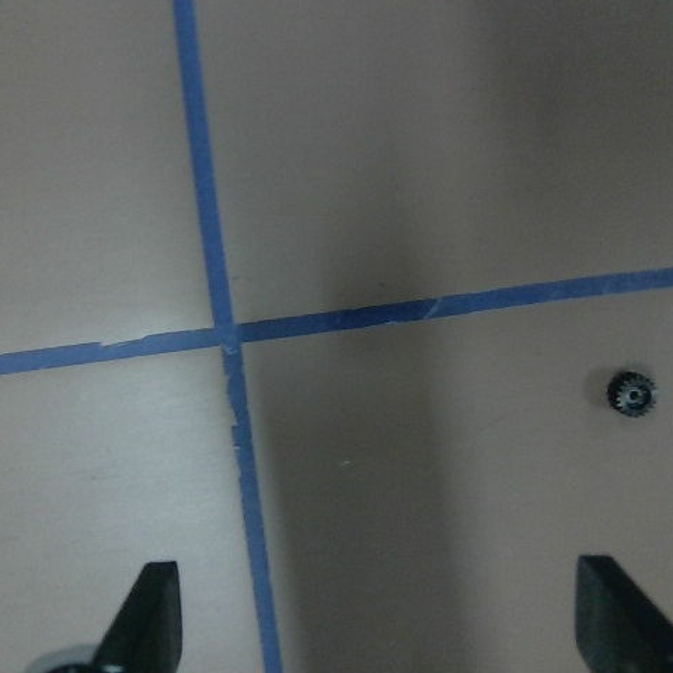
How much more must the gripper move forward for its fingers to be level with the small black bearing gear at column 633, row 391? Approximately 6.8 inches
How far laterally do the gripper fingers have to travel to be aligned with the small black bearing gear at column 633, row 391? Right by 5.6 inches
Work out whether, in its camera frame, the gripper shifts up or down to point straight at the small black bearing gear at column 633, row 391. Up
